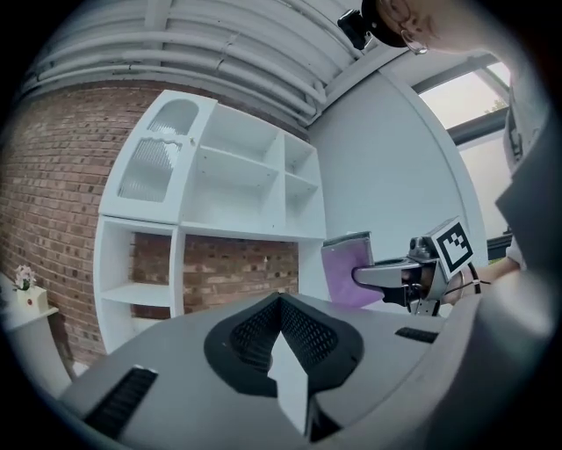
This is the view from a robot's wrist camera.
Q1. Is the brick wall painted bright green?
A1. No, it's reddish-brown.

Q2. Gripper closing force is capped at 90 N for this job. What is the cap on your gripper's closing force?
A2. My gripper's closing force is capped at 90 N.

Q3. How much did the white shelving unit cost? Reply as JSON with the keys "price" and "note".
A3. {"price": null, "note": "The price can't be told from the photo."}

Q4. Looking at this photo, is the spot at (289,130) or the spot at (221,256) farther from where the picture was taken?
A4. spot at (289,130)

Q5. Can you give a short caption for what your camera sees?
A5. White shelving unit against a brick wall

